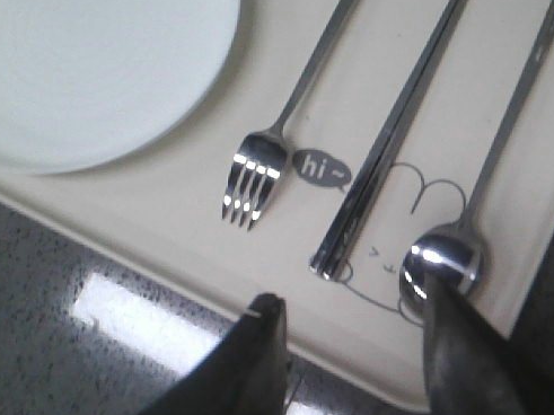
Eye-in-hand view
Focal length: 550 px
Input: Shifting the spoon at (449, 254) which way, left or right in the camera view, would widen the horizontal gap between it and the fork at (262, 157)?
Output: right
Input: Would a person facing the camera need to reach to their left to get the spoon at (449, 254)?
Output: yes
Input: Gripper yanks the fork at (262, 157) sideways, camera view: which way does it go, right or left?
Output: right
